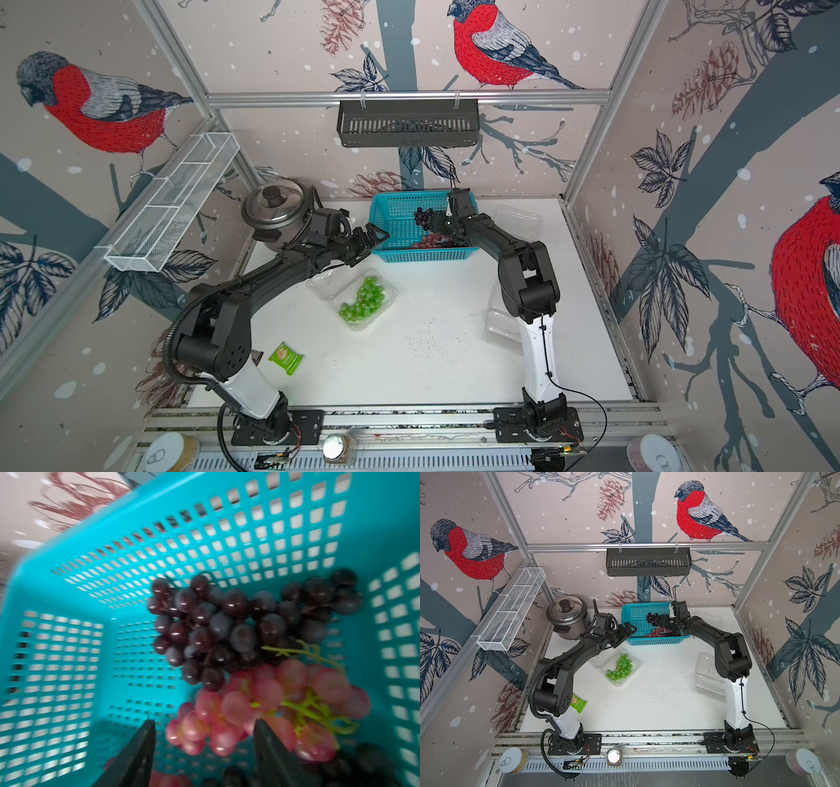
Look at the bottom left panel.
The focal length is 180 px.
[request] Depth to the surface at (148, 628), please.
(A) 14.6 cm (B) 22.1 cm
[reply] B
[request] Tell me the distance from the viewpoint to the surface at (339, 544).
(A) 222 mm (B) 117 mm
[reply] B
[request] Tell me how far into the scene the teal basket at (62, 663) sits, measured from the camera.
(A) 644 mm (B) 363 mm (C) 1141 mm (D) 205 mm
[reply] D
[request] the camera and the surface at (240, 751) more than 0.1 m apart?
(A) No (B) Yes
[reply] B
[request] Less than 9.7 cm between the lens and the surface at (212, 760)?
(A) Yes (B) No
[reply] B
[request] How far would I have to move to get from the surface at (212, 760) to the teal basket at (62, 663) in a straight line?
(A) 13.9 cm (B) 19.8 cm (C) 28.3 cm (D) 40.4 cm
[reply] B
